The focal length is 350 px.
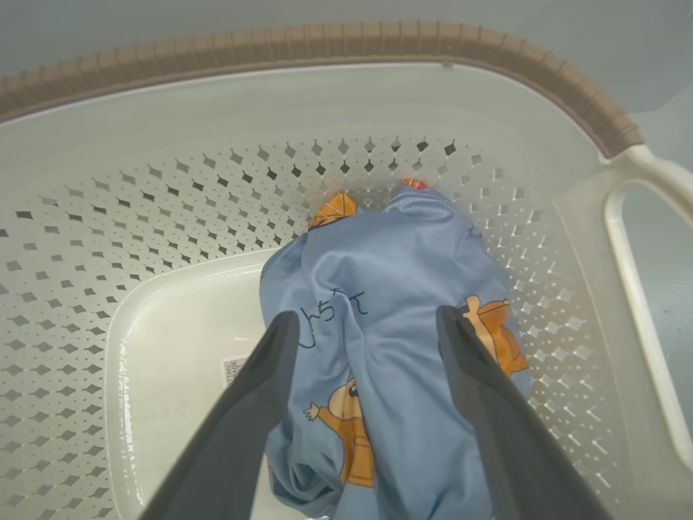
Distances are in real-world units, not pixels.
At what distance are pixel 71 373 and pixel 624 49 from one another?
52.8 centimetres

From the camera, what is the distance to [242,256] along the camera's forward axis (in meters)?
0.219

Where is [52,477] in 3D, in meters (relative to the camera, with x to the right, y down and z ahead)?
(-0.147, 0.109, 0.172)

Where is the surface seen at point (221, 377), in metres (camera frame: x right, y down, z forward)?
(-0.070, 0.066, 0.199)

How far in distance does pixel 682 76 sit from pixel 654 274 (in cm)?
23.2

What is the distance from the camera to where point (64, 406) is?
0.601 feet

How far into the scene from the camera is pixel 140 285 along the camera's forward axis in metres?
0.207

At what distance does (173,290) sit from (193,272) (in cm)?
1.5

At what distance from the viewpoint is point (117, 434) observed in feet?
0.609

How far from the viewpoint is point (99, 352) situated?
196 mm

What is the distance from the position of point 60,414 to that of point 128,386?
0.034m

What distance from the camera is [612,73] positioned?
1.086 feet

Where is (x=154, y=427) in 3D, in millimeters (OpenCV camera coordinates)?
(-103, 90, 188)

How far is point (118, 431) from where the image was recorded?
0.186 m

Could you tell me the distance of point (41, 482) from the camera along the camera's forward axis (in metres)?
0.170

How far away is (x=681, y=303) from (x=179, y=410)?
40.0 cm

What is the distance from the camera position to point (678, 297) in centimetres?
29.1
